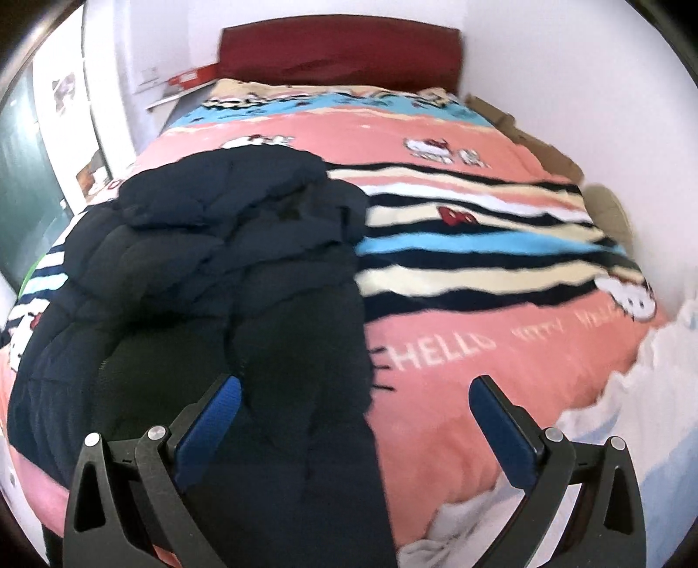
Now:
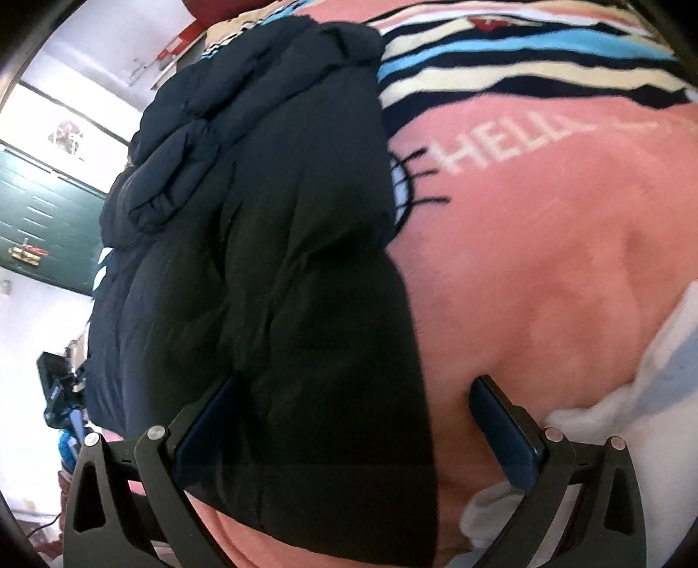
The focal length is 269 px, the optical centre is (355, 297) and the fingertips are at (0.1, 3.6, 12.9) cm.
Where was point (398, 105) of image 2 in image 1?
[372, 299]
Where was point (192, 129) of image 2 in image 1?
[214, 247]
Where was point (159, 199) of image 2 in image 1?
[165, 293]
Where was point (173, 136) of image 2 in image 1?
[192, 239]
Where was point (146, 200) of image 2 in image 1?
[157, 293]
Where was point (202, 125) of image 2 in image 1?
[220, 244]
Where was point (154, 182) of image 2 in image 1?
[169, 280]
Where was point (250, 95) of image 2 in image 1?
[263, 235]
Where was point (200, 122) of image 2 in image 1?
[219, 242]
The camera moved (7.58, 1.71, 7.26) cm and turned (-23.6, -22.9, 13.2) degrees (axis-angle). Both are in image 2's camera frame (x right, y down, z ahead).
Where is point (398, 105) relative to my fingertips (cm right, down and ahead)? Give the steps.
In image 1: (372, 299)
Lens distortion: too large to triangulate
Estimated depth ≈ 15.2 cm
Right of the camera ≈ 3.0 cm
Down from the camera ≈ -13.5 cm
Offset = (right, down, depth) − fingertips = (3.0, -13.5, 15.2) − (0.1, 3.6, 12.9) = (2.9, -17.1, 2.3) cm
Between the fingers? no
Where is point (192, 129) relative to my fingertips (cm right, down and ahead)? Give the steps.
In image 1: (214, 247)
Lens distortion: too large to triangulate
Estimated depth ≈ 16.9 cm
Right of the camera ≈ -14.3 cm
Down from the camera ≈ -14.8 cm
Offset = (right, down, depth) − fingertips = (-14.3, -14.8, 16.9) − (0.1, 3.6, 12.9) = (-14.4, -18.4, 4.0) cm
Between the fingers? no
